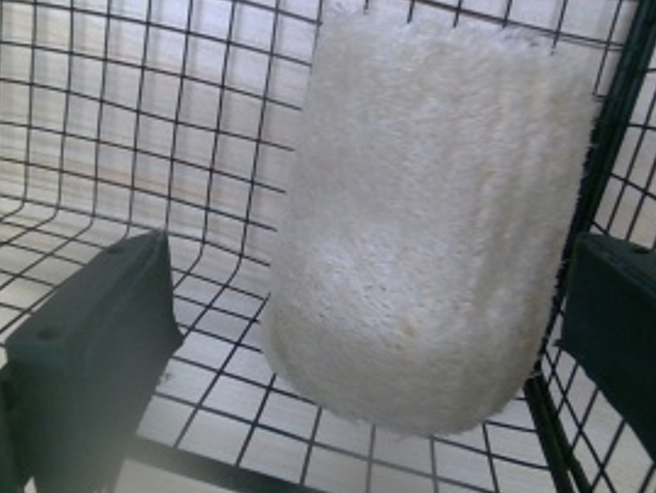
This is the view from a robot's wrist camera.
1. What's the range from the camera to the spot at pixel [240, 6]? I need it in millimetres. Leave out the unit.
151
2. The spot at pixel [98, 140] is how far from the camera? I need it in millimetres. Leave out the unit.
171
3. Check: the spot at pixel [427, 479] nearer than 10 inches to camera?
Yep
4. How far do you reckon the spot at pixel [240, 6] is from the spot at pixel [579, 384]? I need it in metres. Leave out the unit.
0.153
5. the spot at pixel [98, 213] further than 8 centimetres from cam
Yep
